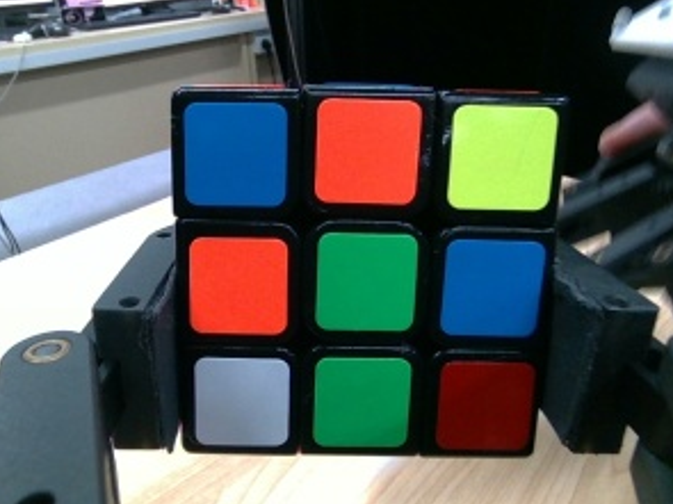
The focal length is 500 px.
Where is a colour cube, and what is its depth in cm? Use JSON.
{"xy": [366, 194], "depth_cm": 8.0}
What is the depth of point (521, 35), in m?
1.11
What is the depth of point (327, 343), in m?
0.09
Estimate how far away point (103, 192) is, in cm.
225.4
